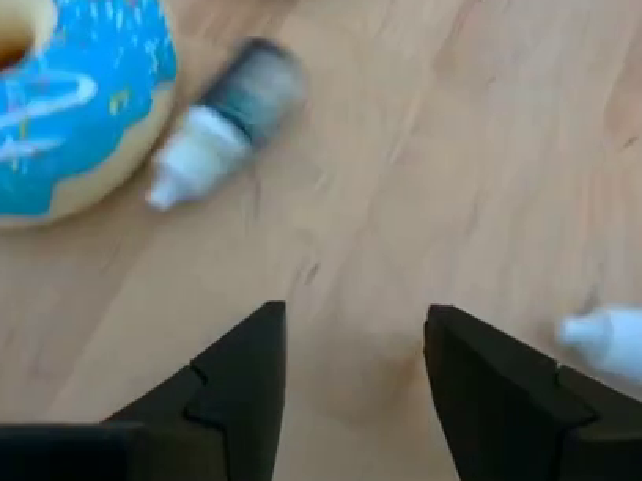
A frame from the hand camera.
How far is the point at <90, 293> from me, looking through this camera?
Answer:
roughly 12.2 cm
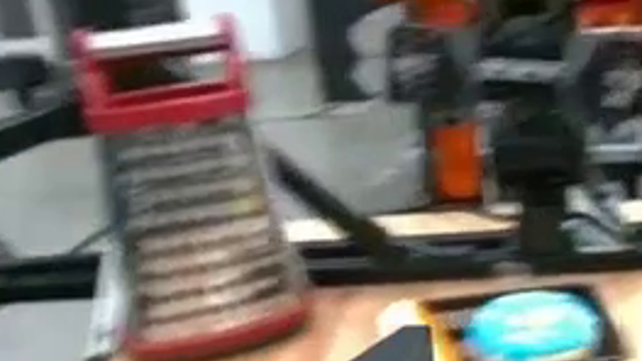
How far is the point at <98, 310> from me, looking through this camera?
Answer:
roughly 73.5 cm
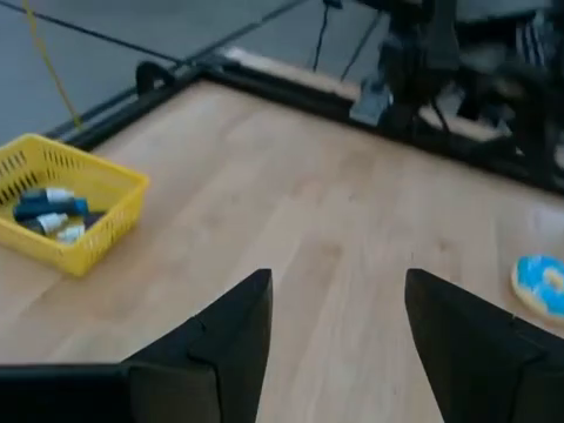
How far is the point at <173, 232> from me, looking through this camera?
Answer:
roughly 42.3 cm
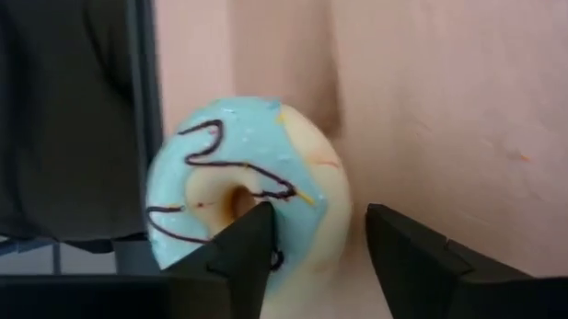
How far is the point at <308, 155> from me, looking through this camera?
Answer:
roughly 8.4 cm
